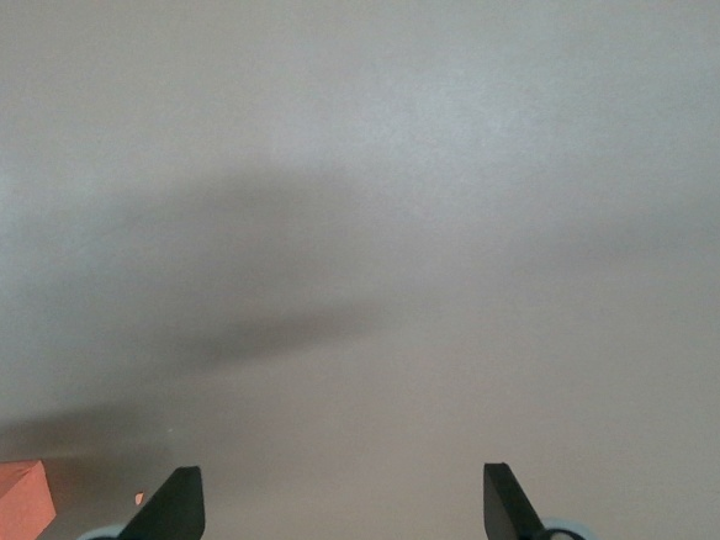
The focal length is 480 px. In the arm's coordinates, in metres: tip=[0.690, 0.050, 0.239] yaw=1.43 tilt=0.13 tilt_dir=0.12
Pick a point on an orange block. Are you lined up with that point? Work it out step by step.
Orange block: pixel (15, 498)
Going straight down, the gripper lands at: (349, 299)
Offset right in the picture ≈ -0.267 m
Offset up in the picture ≈ -0.143 m
Picture right, in the arm's axes = (cos(yaw), sin(yaw)) = (cos(1.43), sin(1.43)) = (0.140, 0.990)
Picture up, in the arm's axes = (-sin(yaw), cos(yaw)) = (-0.990, 0.140)
Move = offset right · picture right + offset up · picture up = -0.267 · (0.140, 0.990) + (-0.143) · (-0.990, 0.140) = (0.104, -0.284) m
Goal = tip + move = (0.690, 0.050) + (0.104, -0.284) = (0.794, -0.234) m
Distance to move = √(0.104² + (-0.284)²) = 0.302 m
Lined up (within 0.02 m)? 0.302 ≥ 0.02, so no
